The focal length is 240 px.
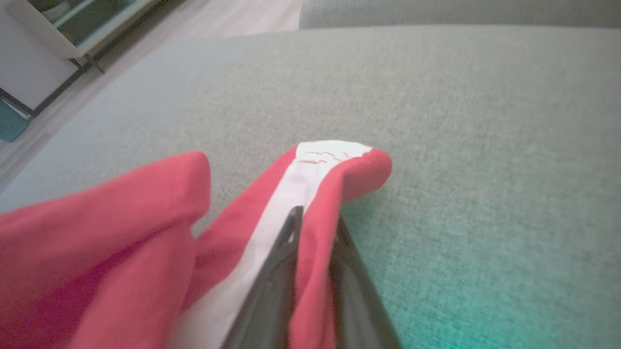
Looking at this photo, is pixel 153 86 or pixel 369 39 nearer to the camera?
pixel 369 39

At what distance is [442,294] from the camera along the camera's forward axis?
89 mm

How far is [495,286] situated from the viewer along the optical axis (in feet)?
0.279

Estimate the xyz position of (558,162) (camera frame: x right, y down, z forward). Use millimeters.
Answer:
(109, -14, 100)

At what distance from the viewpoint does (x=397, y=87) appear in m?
0.158

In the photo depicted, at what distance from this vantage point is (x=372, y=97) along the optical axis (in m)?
0.159

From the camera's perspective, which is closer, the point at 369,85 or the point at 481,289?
the point at 481,289

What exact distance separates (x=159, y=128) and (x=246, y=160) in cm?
13.0

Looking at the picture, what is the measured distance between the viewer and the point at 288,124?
170 mm

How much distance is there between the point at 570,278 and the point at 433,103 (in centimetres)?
10.5

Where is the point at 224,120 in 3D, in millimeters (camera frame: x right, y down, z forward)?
(-72, -61, 199)

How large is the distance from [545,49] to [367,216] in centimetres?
16.0

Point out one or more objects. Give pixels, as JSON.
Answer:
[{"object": "garment", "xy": [310, 194]}]

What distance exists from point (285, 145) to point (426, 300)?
4.61 inches

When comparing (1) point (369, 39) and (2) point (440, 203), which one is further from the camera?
(1) point (369, 39)

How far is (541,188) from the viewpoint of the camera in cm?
9.7

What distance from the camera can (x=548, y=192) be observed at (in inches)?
3.75

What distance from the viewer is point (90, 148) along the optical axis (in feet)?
0.837
